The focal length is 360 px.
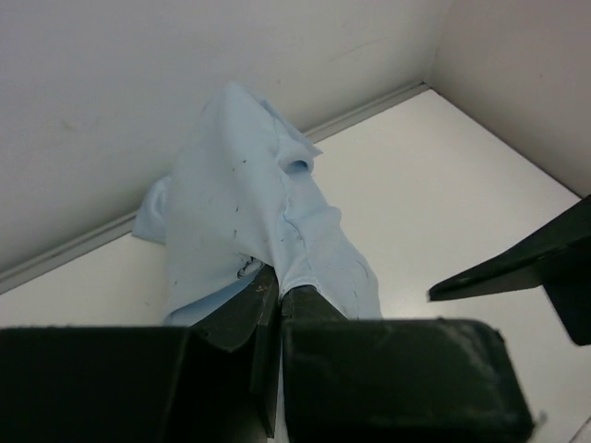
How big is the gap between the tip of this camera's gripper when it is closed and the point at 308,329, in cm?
11.7

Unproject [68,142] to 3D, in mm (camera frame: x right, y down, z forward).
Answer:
(-356, -130, 554)

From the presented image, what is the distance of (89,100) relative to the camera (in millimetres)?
528

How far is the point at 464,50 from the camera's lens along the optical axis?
0.904m

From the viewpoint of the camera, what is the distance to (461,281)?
0.187 meters

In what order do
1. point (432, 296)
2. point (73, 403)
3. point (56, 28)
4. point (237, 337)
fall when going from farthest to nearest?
point (56, 28)
point (432, 296)
point (237, 337)
point (73, 403)

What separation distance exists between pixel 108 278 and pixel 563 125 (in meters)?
0.996

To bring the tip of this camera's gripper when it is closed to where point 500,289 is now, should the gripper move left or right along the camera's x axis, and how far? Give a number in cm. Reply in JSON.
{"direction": "right", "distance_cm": 11.9}

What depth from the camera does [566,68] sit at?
2.432 ft

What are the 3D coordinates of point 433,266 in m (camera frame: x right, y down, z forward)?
(0.253, 0.074, 0.671)

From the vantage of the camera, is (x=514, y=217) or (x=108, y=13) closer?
(x=108, y=13)

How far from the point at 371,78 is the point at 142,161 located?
1.888 feet

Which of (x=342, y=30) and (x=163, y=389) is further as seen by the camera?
(x=342, y=30)

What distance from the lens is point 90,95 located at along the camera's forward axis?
1.720 ft

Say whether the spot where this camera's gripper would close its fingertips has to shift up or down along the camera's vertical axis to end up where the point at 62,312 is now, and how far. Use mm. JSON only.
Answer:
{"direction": "down", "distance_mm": 127}

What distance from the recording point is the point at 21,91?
18.50 inches

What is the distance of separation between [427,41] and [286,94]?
0.434 m

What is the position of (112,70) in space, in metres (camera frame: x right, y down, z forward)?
(-0.270, -0.226, 0.518)

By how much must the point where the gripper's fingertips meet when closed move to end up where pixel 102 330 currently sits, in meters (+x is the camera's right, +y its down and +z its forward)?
(-0.012, -0.007, -0.117)

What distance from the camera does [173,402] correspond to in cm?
3.5

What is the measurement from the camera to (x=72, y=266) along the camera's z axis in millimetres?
644

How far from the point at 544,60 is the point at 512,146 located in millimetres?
218

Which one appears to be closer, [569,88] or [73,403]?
[73,403]

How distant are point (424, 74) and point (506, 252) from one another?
976mm

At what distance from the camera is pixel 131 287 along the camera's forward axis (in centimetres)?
62.6

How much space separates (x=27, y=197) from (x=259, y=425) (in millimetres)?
665

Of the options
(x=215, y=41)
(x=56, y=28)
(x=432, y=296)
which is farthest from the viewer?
(x=215, y=41)
